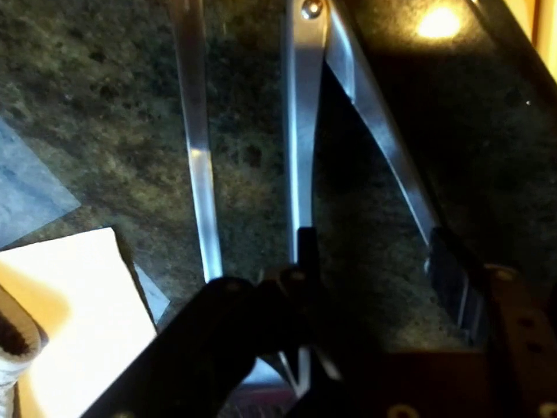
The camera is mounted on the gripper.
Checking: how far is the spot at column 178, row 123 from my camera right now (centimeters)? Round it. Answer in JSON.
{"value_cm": 21}

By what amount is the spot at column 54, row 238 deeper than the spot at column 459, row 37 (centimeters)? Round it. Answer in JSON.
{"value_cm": 6}

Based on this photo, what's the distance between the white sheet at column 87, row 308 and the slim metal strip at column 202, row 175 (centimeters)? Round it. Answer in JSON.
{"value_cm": 11}

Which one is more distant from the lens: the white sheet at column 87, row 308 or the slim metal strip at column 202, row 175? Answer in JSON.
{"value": "white sheet"}

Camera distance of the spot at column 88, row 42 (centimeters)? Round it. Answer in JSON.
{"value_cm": 20}

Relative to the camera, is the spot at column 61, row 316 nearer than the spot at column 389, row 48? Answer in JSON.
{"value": false}

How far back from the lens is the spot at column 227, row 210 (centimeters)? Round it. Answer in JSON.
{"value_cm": 22}

